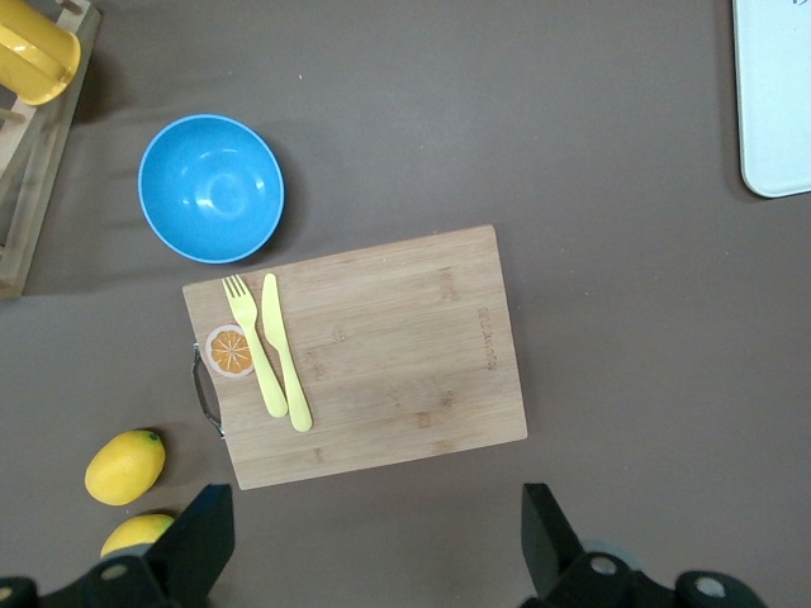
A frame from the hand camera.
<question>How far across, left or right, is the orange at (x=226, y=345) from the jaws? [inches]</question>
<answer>Left by 7.2 in</answer>
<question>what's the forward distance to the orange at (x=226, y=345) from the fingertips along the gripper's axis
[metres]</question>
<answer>About 0.352 m</answer>
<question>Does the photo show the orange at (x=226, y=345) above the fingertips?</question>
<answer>Yes</answer>
